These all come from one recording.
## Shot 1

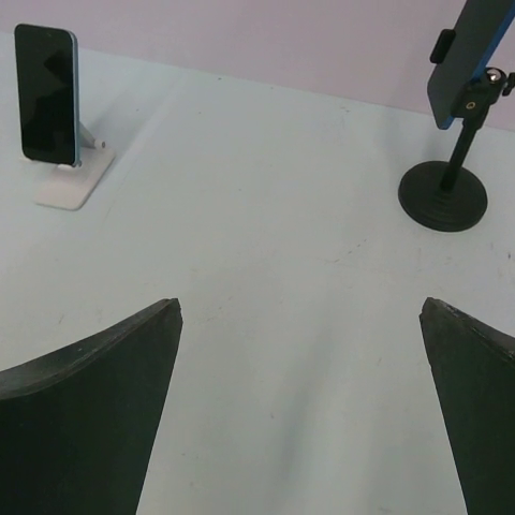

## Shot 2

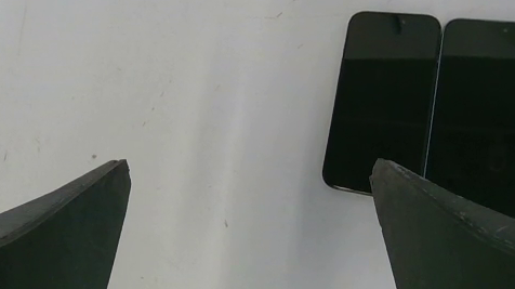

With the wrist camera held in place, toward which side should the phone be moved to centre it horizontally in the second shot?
left
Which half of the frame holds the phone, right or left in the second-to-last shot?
left
